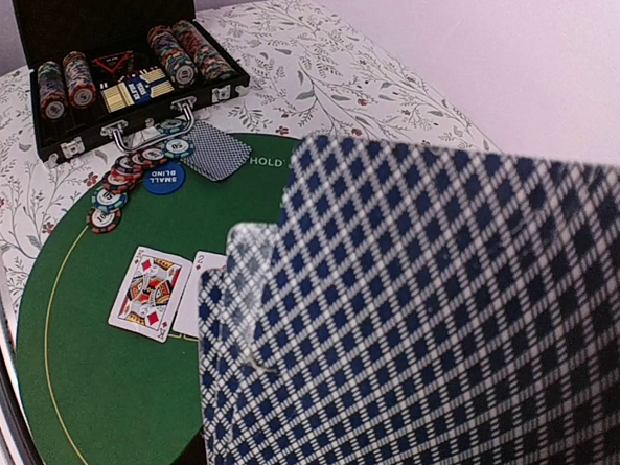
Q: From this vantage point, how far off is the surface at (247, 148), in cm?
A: around 40.8 cm
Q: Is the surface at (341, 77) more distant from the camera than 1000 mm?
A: no
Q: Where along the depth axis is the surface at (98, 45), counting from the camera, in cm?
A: around 43.8 cm
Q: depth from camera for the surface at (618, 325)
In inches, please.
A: around 1.1 in
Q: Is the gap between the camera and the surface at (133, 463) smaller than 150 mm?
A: no
